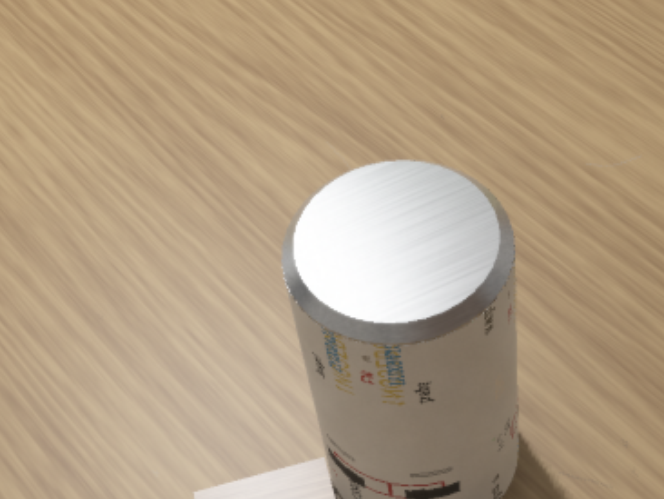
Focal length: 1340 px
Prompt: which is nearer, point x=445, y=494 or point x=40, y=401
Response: point x=445, y=494

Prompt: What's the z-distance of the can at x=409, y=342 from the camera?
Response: ~14.1 inches

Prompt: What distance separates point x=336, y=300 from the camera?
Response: ~14.4 inches

